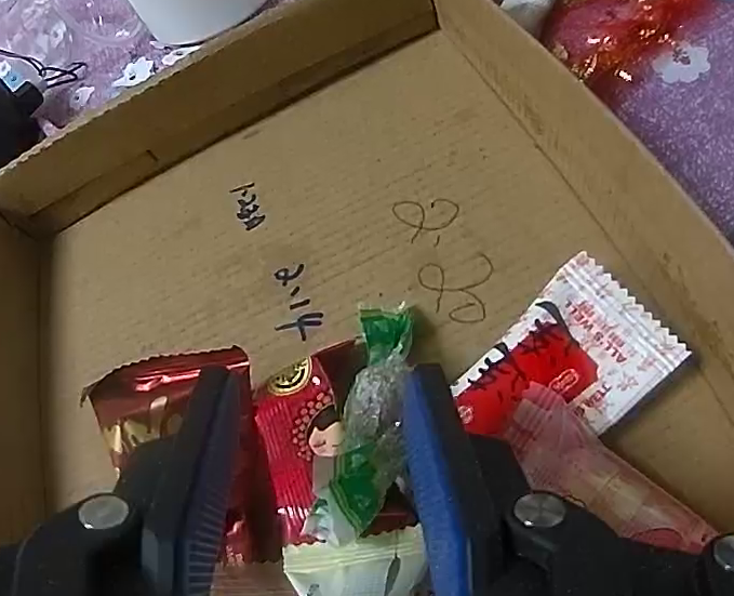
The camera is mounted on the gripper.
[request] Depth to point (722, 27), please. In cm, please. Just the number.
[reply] 19.2
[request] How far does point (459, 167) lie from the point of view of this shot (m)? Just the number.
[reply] 0.208
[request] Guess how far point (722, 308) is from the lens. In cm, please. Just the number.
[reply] 13.4
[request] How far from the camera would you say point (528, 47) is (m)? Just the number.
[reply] 0.176
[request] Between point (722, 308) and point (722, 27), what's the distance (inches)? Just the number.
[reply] 4.7
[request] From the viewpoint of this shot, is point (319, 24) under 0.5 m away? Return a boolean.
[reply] true
